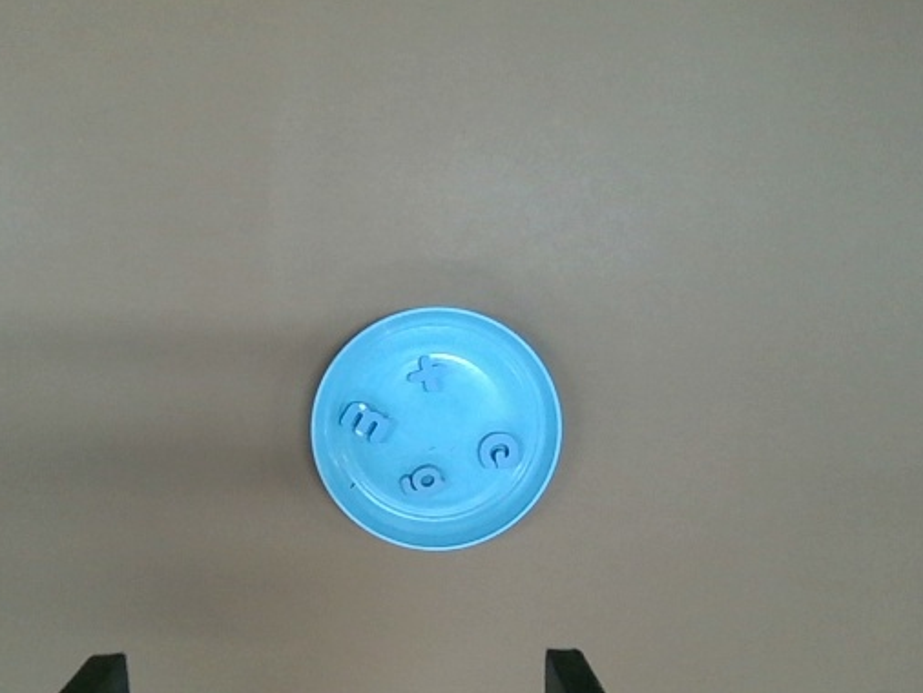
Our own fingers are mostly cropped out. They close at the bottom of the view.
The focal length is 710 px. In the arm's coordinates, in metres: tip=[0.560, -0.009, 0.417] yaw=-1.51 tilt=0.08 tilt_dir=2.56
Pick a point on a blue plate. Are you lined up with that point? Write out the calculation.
Blue plate: at (438, 411)
Where the gripper would land: (390, 386)
Gap right in the image ≈ 0.040 m
Gap up in the image ≈ -0.020 m
Image right, in the arm's axes = (cos(yaw), sin(yaw)) = (cos(-1.51), sin(-1.51)) = (0.061, -0.998)
Image up, in the arm's axes = (-sin(yaw), cos(yaw)) = (0.998, 0.061)
Move = gap right · image right + gap up · image up = 0.040 · (0.061, -0.998) + (-0.020) · (0.998, 0.061) = (-0.018, -0.041) m
New position = tip + move = (0.560, -0.009) + (-0.018, -0.041) = (0.542, -0.050) m
Length of the move = √((-0.018)² + (-0.041)²) = 0.045 m
Lined up (within 0.02 m)? 0.045 ≥ 0.02, so no
